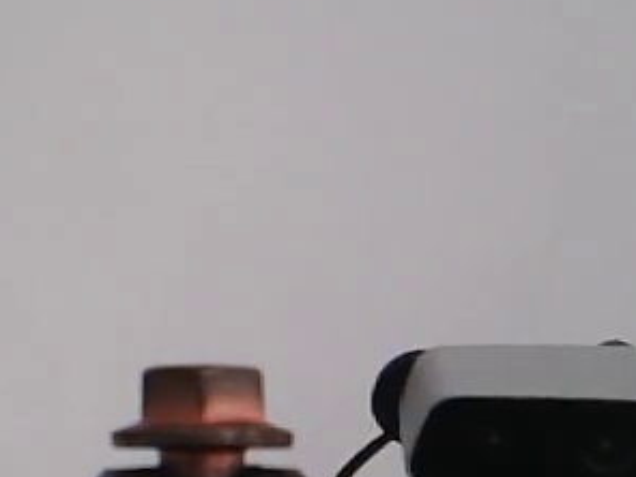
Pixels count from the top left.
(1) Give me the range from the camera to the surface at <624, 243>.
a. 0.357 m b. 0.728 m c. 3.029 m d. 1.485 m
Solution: b.
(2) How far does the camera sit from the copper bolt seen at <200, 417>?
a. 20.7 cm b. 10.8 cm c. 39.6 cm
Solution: b.
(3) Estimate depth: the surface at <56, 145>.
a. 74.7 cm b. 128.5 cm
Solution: a.
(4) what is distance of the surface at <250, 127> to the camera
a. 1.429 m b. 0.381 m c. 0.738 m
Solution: c.
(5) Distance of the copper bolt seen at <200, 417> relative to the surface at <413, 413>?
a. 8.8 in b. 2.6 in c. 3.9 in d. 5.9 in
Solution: c.
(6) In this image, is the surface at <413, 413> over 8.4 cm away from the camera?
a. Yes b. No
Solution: a.
